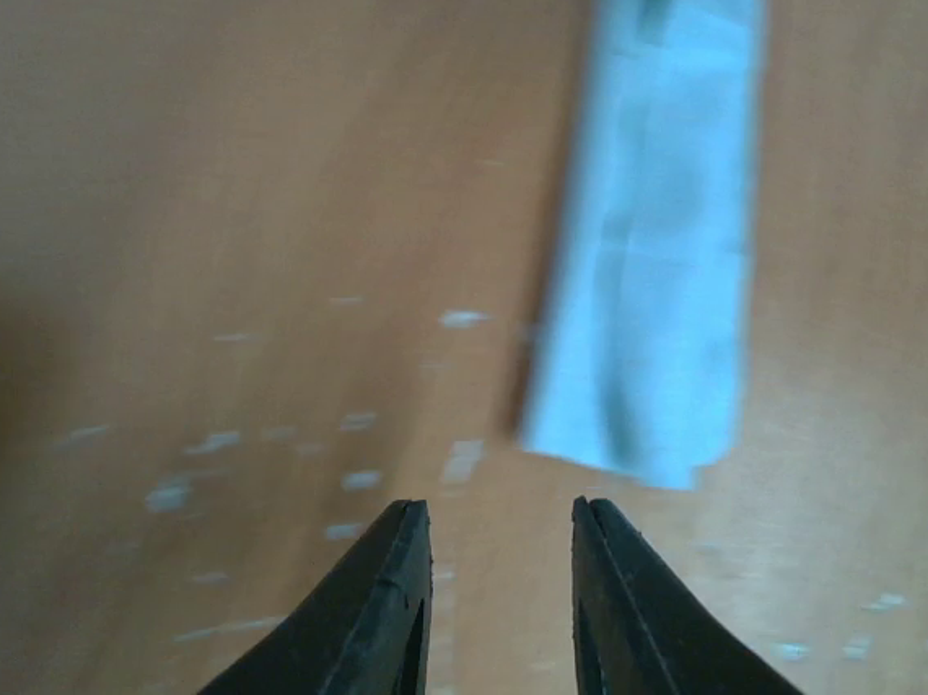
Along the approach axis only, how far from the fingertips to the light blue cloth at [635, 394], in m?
0.065

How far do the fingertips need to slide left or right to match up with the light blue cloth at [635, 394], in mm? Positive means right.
+34

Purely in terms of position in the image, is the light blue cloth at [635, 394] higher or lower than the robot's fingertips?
higher

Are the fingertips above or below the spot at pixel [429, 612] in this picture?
above

